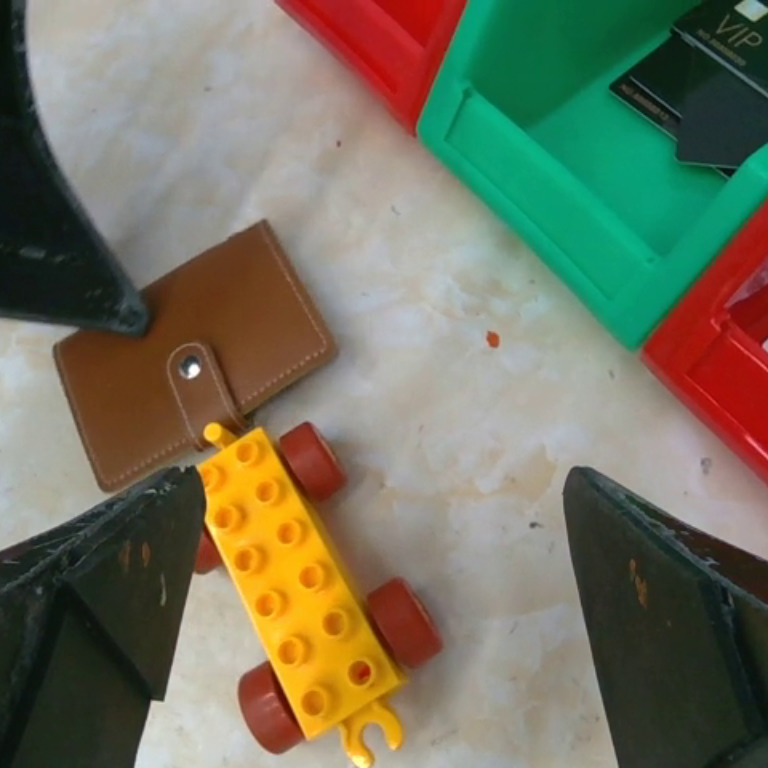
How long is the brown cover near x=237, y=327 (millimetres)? Probably 105 mm.
